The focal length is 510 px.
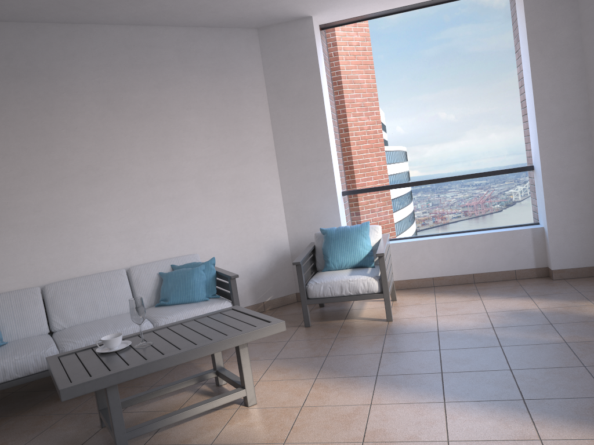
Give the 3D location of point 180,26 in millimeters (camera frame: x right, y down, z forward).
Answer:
(-1110, -1864, 4884)

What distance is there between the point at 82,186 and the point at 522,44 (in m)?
4.29

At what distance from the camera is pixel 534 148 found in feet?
16.4

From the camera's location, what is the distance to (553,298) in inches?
171

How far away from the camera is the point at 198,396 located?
3.36 m

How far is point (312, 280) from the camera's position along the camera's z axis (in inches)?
181

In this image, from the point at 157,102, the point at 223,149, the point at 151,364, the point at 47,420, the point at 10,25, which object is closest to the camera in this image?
the point at 151,364

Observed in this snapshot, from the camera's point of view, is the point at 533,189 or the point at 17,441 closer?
the point at 17,441

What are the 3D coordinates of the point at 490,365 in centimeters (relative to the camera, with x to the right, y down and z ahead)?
(119, 88, 318)

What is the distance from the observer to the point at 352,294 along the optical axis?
4432 millimetres

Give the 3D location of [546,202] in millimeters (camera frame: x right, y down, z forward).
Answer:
(2350, -189, 4853)

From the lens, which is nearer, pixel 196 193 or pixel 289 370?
pixel 289 370

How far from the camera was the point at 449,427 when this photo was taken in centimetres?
252

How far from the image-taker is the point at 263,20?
5.08 m

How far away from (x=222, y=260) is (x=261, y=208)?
2.23ft

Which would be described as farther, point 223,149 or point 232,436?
point 223,149

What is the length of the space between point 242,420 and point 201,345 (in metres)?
0.50

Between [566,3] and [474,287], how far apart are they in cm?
273

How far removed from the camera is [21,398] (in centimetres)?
379

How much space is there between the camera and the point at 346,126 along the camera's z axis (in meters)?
7.87

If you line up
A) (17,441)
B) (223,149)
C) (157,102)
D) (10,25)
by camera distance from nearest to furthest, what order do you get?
(17,441) < (10,25) < (157,102) < (223,149)

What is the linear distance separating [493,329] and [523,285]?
4.28ft

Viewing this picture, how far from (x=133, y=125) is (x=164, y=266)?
4.31 feet
